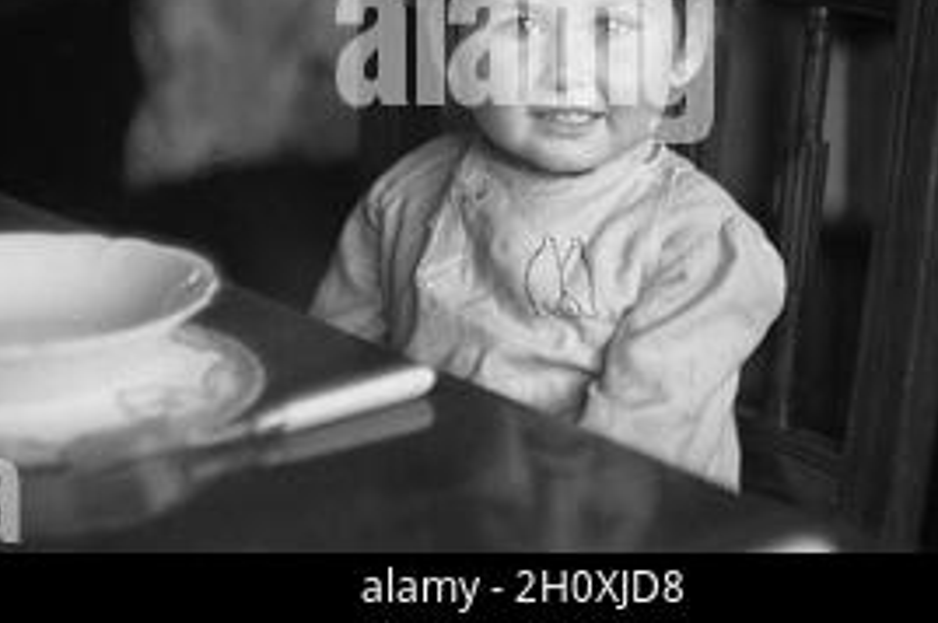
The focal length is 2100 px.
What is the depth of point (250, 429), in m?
0.97
